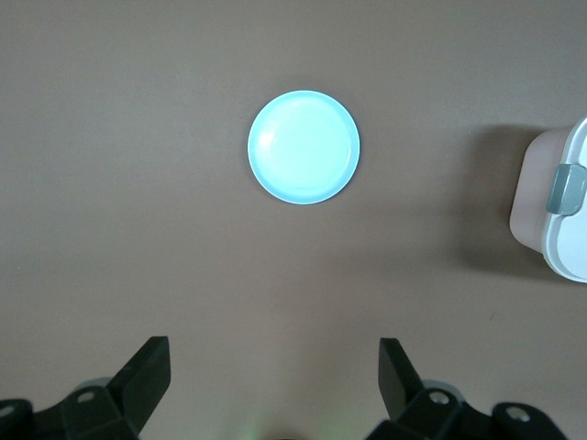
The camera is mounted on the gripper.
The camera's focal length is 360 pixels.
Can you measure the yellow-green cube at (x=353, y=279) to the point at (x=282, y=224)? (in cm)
Not in the image
At which pixel can you see the box, and how far away, in cm?
(x=554, y=210), 46 centimeters
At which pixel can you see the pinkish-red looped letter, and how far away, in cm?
No pinkish-red looped letter in this image
Locate a blue plate and estimate the distance from the camera (cm).
(x=304, y=146), 60 centimeters
